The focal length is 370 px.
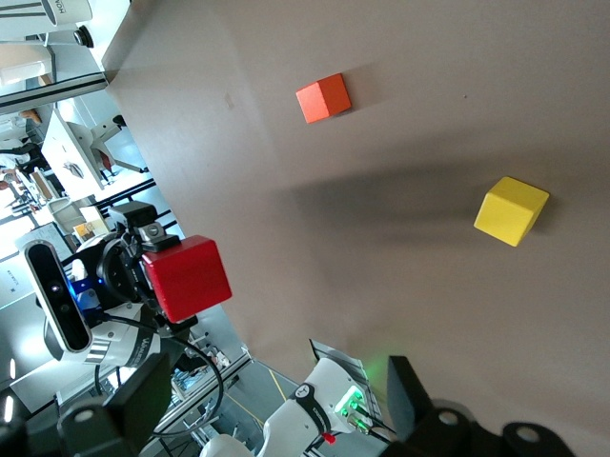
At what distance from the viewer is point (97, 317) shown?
403 mm

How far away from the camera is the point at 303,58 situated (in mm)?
560

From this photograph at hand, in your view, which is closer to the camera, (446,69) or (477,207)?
(446,69)

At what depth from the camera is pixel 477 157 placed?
436 millimetres

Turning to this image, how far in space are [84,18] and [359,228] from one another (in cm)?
105.8

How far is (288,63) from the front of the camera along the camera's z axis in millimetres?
587

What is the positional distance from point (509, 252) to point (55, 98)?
4.315ft

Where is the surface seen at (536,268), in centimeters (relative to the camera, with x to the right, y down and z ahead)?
(27.9, 4.6, 44.8)

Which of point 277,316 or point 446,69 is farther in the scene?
point 277,316

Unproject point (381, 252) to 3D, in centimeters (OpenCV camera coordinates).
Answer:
(12.8, 3.9, 64.1)

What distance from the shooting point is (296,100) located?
61.3cm

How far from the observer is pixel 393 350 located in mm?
756

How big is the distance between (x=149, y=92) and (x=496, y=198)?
0.979 metres

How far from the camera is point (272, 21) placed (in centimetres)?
57.0

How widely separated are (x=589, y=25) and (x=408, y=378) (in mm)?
356

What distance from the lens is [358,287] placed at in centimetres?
73.7

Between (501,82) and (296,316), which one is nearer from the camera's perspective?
(501,82)
